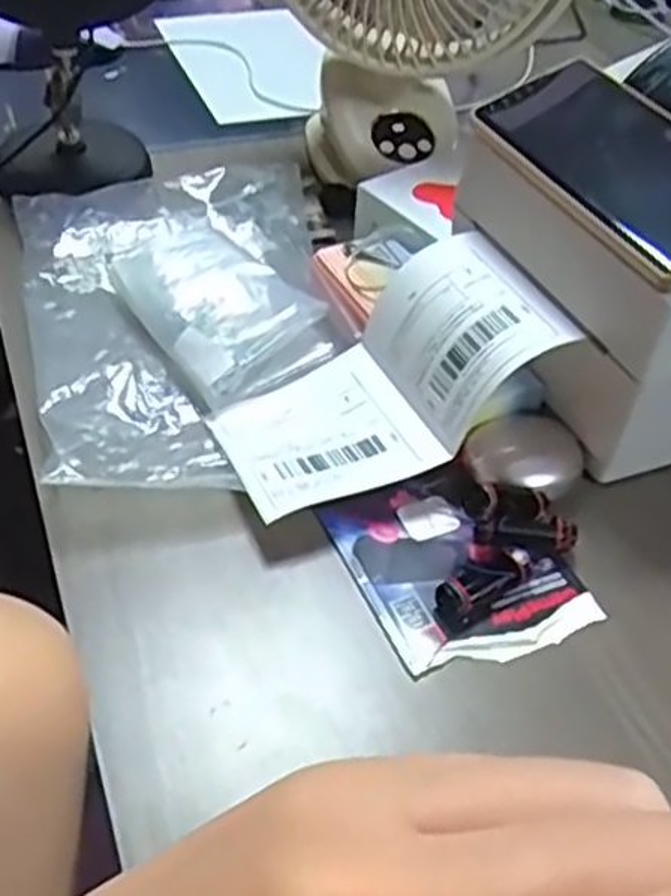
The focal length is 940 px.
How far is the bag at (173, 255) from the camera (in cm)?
54.4
